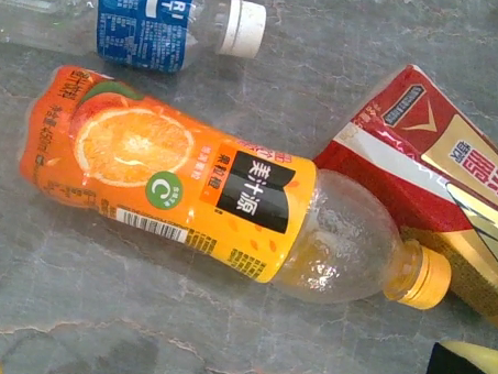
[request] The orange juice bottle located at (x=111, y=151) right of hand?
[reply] nope
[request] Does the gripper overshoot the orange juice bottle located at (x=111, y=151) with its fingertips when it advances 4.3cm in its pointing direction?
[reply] nope
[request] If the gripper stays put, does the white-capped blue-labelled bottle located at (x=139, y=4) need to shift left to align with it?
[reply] nope
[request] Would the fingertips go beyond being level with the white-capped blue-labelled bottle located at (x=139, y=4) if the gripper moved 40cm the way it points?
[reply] yep
